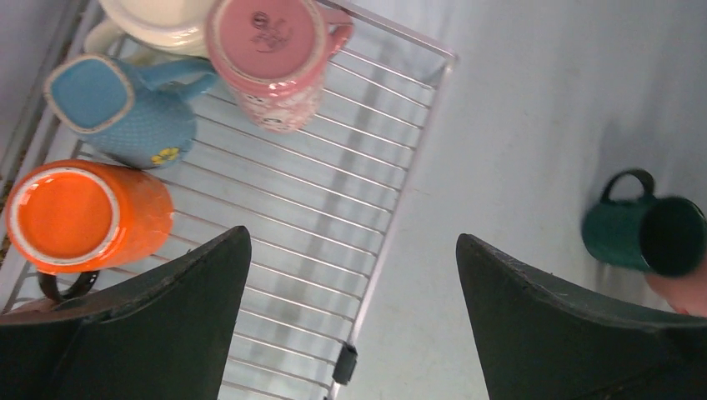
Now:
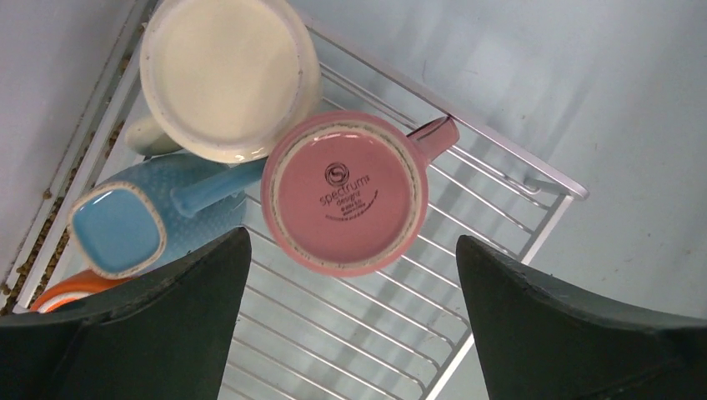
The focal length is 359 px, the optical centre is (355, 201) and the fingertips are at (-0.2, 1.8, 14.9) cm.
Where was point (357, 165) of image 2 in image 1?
[274, 12]
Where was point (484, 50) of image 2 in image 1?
out of view
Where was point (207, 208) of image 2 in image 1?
[163, 85]
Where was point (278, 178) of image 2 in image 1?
[216, 24]
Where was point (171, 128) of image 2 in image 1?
[125, 22]
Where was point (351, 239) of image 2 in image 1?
[278, 64]
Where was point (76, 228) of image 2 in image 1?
[52, 92]
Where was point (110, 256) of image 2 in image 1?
[85, 114]
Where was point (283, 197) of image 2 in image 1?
[222, 38]
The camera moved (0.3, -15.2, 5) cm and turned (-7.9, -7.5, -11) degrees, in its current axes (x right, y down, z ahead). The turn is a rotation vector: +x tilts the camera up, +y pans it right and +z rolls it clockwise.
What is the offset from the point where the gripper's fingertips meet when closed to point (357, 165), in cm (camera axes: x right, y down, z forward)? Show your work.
Match in image 1: (274, 12)
Lens distortion: small
Corrected for the turn = (274, 12) rotated by (7.9, 7.5, 11) degrees = (362, -62)
Disparity in y = -62 - 165 = -227 px
Pixels from centre = -62 - 201 = -263 px
Depth = (focal length · move down - pixels from centre · move ahead) / disparity = (359 · (-15.2) - (-263) · 5) / (-227) = (-5456.8 - (-1315)) / (-227) = -4141.8 / (-227) = 18.2 cm
Right of the camera = (x - centre x) · depth / focal length = (357 - 355) · 18.2 / 359 = 0.1 cm
Down from the camera = (y - centre y) · depth / focal length = (165 - 201) · 18.2 / 359 = -1.8 cm
Offset = (right, down, depth) - fingertips = (0.1, -1.8, 18.2) - (-0.2, 1.8, 14.9) = (0.3, -3.6, 3.3) cm
Would the fingertips close on that exact spot? no
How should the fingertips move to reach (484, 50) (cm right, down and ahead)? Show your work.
Match in image 1: out of view, so can't triangulate
Depth ≈ 32.3 cm
Right of the camera = (x - centre x) · depth / focal length = (484 - 355) · 32.3 / 359 = 11.6 cm
Down from the camera = (y - centre y) · depth / focal length = (50 - 201) · 32.3 / 359 = -13.6 cm
Offset = (right, down, depth) - fingertips = (11.6, -13.6, 32.3) - (-0.2, 1.8, 14.9) = (11.8, -15.4, 17.4) cm
Would the fingertips close on that exact spot? no
